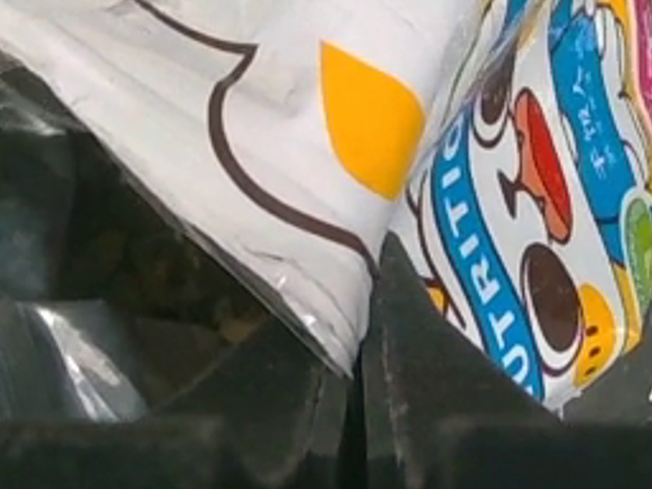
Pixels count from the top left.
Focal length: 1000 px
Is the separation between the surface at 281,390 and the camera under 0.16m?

yep

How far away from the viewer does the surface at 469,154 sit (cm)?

17cm

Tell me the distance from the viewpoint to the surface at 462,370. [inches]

4in

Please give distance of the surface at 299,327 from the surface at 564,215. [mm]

111mm

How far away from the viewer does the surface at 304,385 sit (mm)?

90mm

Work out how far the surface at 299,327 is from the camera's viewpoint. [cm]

10cm

